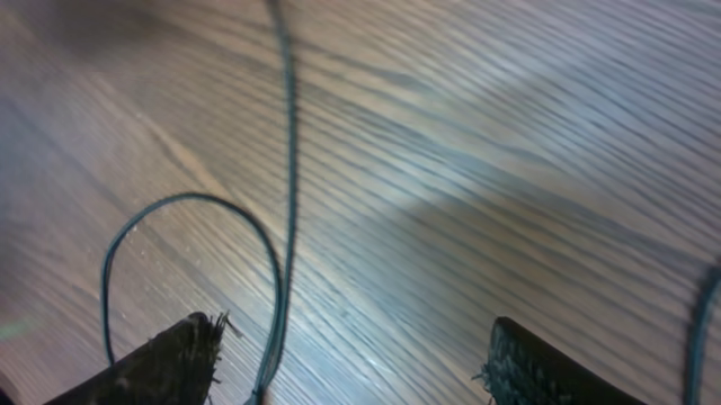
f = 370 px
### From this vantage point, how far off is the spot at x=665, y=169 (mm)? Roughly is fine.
162 mm.

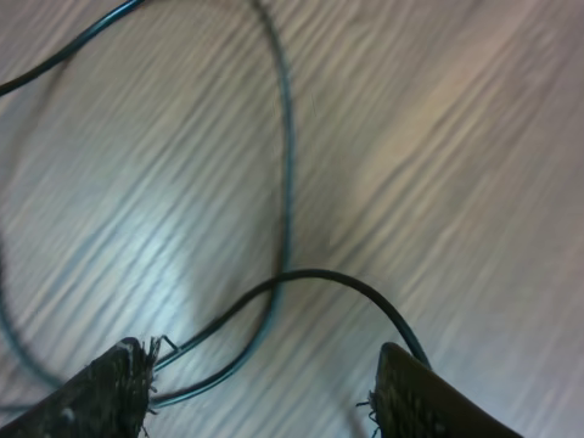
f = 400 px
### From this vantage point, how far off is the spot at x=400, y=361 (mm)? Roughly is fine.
83 mm.

